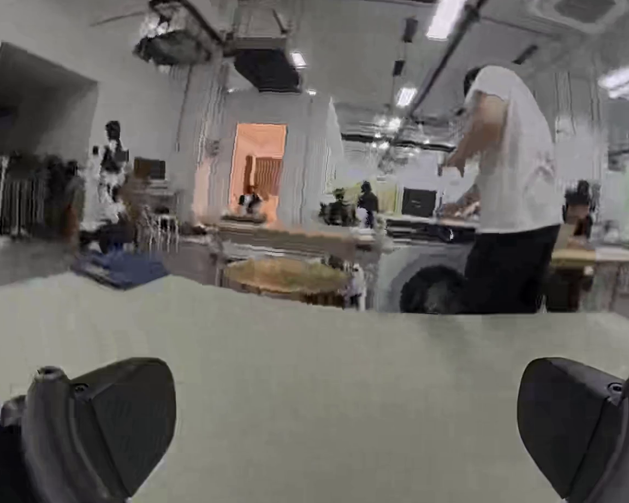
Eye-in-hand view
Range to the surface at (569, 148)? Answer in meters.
4.815 meters
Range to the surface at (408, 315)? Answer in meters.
0.935 meters
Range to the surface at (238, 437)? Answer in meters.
0.364 meters
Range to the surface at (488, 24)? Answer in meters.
4.752 meters
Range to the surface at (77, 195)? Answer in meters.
3.712 meters
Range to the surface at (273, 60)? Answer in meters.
4.716 meters
